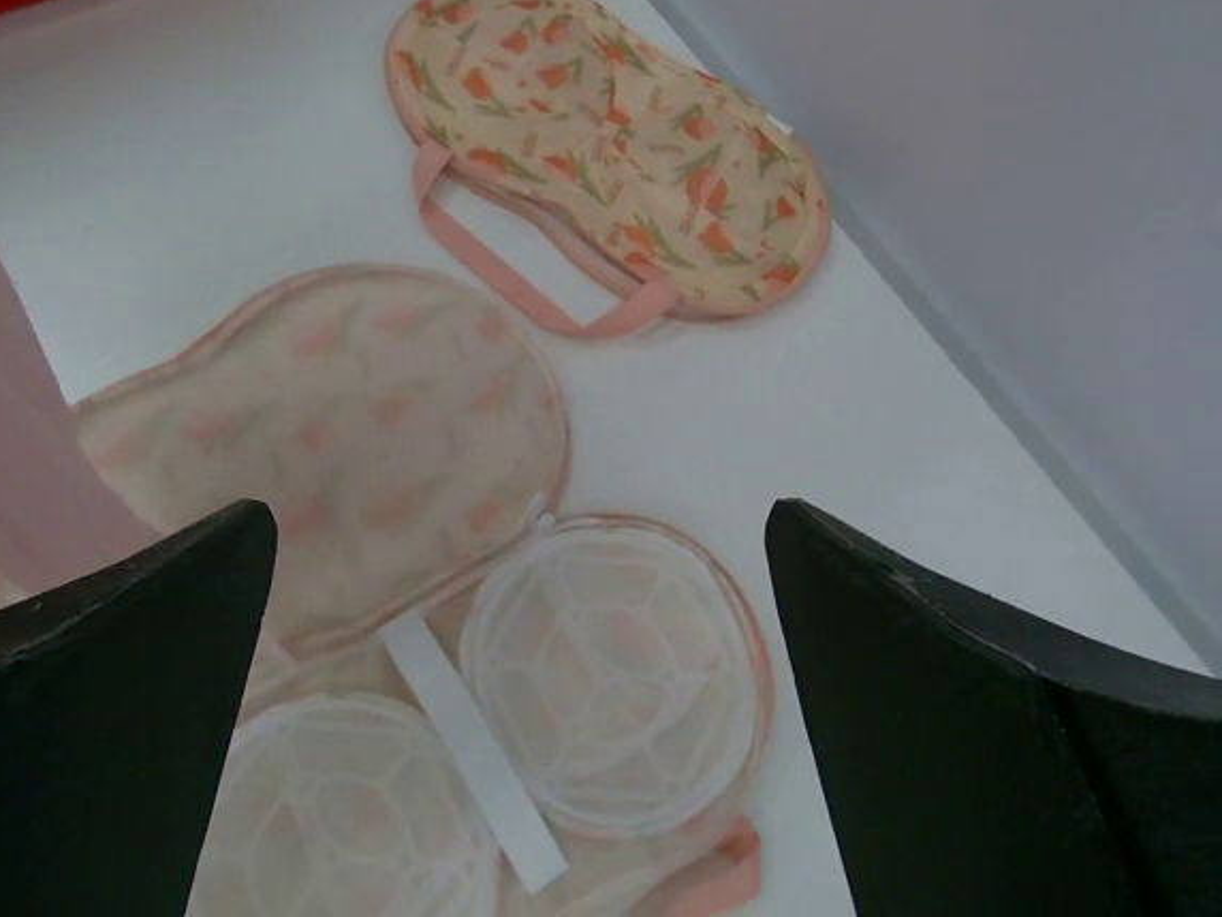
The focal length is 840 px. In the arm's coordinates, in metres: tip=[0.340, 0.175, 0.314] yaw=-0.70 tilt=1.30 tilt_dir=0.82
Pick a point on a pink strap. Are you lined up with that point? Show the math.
Pink strap: pixel (654, 298)
Spot straight below the gripper: (397, 689)
Error right in the image ≈ 0.135 m
Error up in the image ≈ 0.225 m
Image right, in the arm's axes = (cos(yaw), sin(yaw)) = (cos(-0.70), sin(-0.70)) = (0.765, -0.644)
Image up, in the arm's axes = (-sin(yaw), cos(yaw)) = (0.644, 0.765)
Move = error right × image right + error up × image up = 0.135 × (0.765, -0.644) + 0.225 × (0.644, 0.765) = (0.248, 0.085) m
Target = tip + move = (0.340, 0.175) + (0.248, 0.085) = (0.588, 0.260) m
Distance to move = √(0.248² + 0.085²) = 0.262 m
Lined up (within 0.02 m)? 0.262 ≥ 0.02, so no
